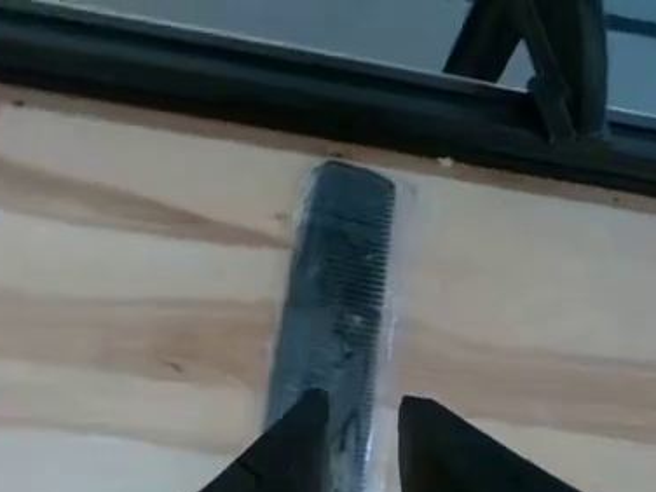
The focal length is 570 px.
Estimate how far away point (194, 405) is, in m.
0.157
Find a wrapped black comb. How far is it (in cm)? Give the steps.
Location: (342, 349)
Opposite edges: (273, 362), (384, 369)
Size in the image = √((384 − 273)² + (369 − 362)²) = 111 px
Actual size ≈ 3.3 cm
Distance from the camera = focal length × actual size ÷ size in the image = 570 × 3.3 ÷ 111 = 16.9 cm
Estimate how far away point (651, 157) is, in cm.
19.8
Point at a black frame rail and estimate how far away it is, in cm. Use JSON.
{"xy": [189, 79], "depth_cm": 19.4}
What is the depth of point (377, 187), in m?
0.195
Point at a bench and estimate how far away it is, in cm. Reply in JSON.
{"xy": [14, 365], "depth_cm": 15.5}
